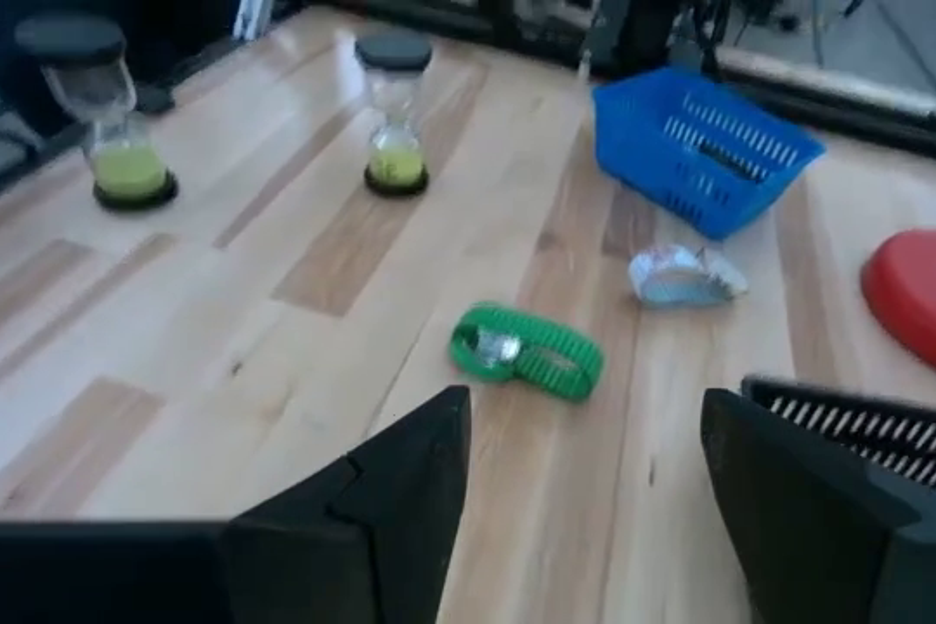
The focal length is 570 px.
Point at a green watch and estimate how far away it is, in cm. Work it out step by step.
Position in the image: (508, 345)
Edges: (455, 331), (599, 375)
Span in the image = √((599 - 455)² + (375 - 331)²) = 151 px
Actual span ≈ 8.0 cm
Depth = focal length × actual span / span in the image = 570 × 8.0 / 151 = 30.2 cm
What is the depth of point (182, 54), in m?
0.52
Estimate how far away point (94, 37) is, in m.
0.29
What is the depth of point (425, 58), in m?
0.34
